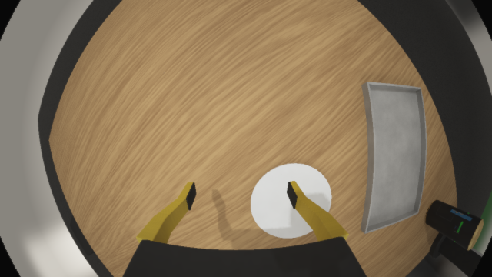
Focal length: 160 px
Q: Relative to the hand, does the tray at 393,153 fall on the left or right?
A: right
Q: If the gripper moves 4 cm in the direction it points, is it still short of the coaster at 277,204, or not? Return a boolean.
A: false
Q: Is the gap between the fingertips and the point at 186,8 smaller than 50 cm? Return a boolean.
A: true
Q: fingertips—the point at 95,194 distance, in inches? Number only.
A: 13.9
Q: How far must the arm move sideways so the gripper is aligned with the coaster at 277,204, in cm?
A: right 4.4
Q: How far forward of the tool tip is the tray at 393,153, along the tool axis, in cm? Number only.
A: 0.8
